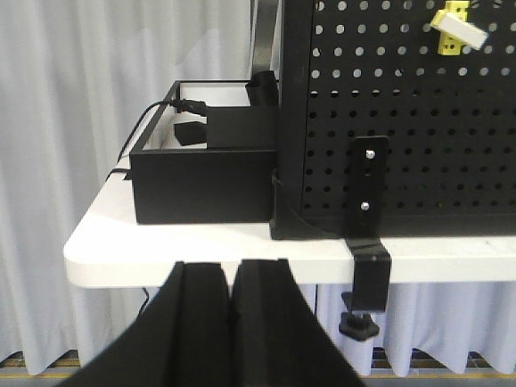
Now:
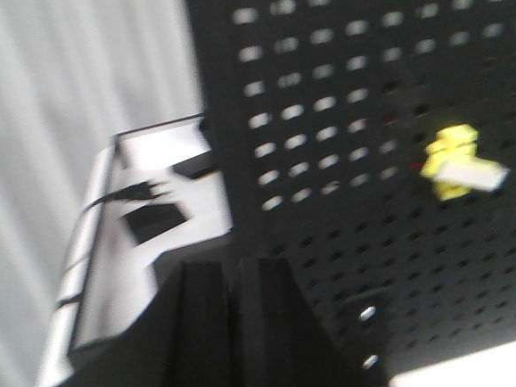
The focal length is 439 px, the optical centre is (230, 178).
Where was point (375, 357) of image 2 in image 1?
[370, 205]
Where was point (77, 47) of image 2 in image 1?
[154, 26]
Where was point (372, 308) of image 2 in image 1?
[374, 153]
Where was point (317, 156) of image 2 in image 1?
[356, 0]
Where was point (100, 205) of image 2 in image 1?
[159, 106]
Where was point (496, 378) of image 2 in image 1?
[468, 247]
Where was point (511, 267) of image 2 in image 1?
[490, 144]
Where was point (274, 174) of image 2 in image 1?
[323, 7]
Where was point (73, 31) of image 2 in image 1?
[154, 11]
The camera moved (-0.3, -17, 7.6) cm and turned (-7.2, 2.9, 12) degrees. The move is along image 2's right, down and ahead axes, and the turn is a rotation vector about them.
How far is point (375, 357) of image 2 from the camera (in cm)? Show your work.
In image 1: (370, 205)
Lens distortion: small
Corrected for the turn = (370, 205) rotated by (7.2, -2.9, -12) degrees = (343, 123)
Shift in y = 123 - 357 = -234 px
Pixels from centre = 123 - 178 = -55 px
Depth = (focal length × move down - pixels from centre × move ahead) / shift = (439 × (-17) - (-55) × 7.6) / (-234) = (-7463 - (-418)) / (-234) = -7045 / (-234) = 30.1 cm
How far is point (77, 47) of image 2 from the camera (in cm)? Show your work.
In image 1: (154, 26)
Lens distortion: small
Corrected for the turn = (154, 26) rotated by (7.2, -2.9, -12) degrees = (88, -18)
Shift in y = -18 - 47 = -65 px
Pixels from centre = -18 - 178 = -196 px
Depth = (focal length × move down - pixels from centre × move ahead) / shift = (439 × (-17) - (-196) × 7.6) / (-65) = (-7463 - (-1489.6)) / (-65) = -5973.4 / (-65) = 91.9 cm
